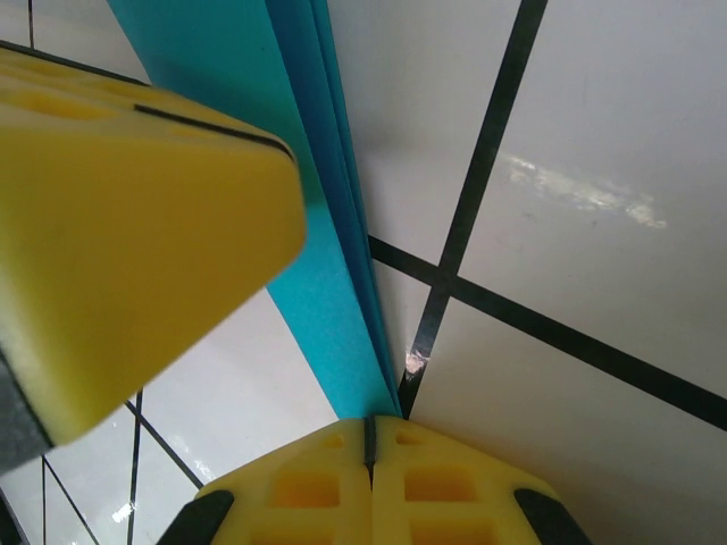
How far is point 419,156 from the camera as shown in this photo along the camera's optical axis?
79mm

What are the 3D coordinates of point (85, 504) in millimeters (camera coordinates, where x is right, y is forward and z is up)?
(-138, 221, -113)

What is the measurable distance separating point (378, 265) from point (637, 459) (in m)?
0.052

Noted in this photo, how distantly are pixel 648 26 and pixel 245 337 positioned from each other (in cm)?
10.3

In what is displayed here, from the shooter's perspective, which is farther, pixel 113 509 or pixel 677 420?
pixel 113 509

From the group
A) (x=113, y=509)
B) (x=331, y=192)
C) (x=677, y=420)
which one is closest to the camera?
(x=677, y=420)

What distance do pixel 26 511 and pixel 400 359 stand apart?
34.4 centimetres

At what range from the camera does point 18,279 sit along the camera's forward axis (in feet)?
0.133

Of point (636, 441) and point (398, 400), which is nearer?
point (636, 441)

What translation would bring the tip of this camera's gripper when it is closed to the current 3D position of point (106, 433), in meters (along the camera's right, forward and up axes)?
(-0.112, 0.097, -0.032)

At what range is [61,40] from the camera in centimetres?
16.0

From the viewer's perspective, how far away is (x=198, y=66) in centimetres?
8.1

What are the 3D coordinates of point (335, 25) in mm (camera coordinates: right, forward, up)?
(-5, 85, 48)

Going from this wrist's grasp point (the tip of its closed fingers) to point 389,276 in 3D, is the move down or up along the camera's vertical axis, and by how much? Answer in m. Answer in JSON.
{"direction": "up", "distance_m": 0.035}

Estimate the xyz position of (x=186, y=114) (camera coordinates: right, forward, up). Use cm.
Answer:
(-2.6, 6.5, 2.4)

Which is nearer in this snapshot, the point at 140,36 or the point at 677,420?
the point at 677,420

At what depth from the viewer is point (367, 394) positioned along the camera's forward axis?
0.091 meters

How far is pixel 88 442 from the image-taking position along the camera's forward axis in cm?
20.6

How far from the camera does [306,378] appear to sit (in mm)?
106

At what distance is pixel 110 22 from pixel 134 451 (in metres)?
0.152

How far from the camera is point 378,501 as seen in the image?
61mm

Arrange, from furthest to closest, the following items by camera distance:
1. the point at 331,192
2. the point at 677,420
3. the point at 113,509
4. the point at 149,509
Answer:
the point at 113,509, the point at 149,509, the point at 331,192, the point at 677,420

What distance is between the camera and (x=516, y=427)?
75mm

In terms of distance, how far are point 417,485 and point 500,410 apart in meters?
0.019

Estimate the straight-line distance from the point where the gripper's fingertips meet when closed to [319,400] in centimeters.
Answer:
1.8

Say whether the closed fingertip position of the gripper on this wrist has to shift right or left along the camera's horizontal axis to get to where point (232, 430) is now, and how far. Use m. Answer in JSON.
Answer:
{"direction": "left", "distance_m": 0.040}
